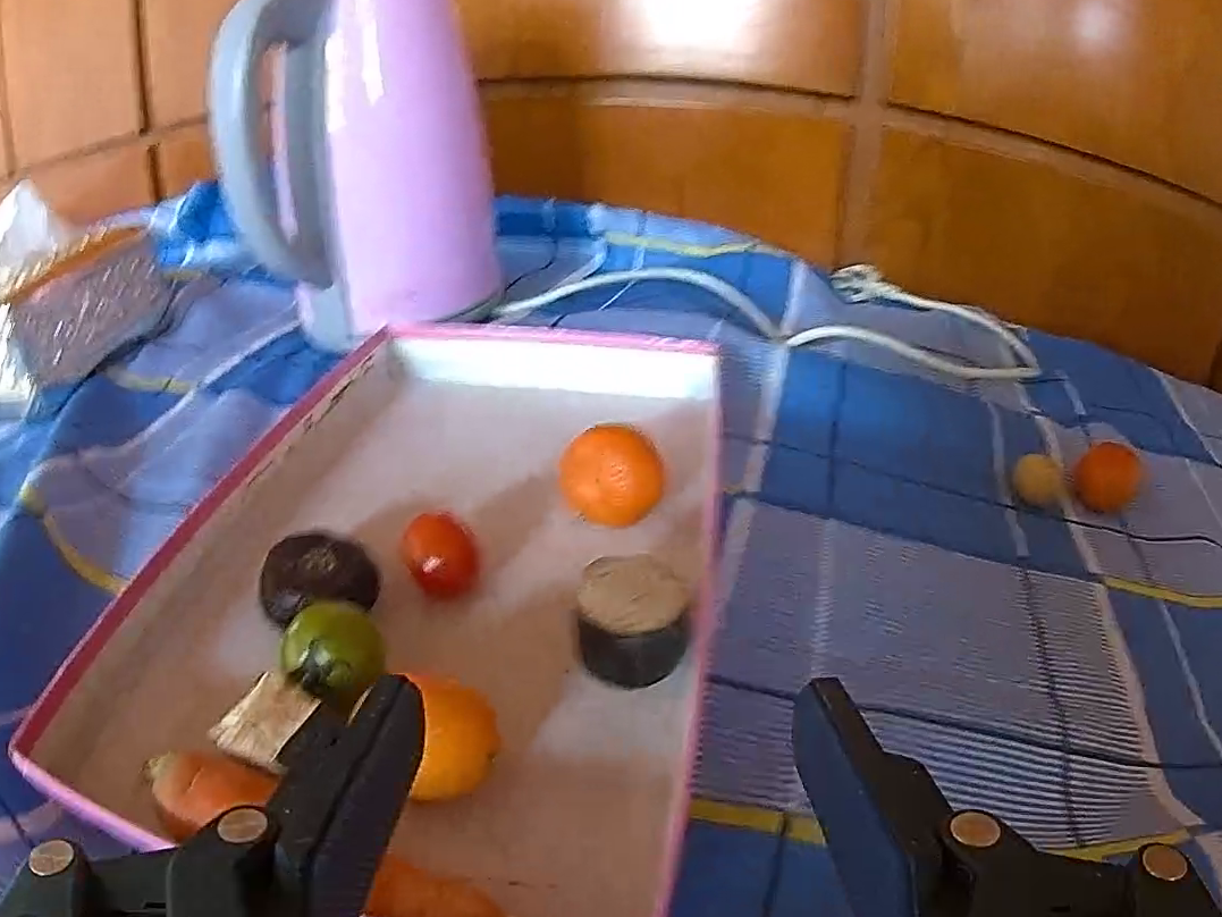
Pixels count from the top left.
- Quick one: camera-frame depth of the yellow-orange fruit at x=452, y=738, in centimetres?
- 16.5 centimetres
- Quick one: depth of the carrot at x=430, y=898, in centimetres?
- 13.2 centimetres
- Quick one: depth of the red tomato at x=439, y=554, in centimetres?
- 22.9 centimetres
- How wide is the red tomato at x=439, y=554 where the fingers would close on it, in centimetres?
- 2.5 centimetres
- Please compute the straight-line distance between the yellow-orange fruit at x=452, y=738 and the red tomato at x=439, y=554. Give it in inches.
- 3.1 inches
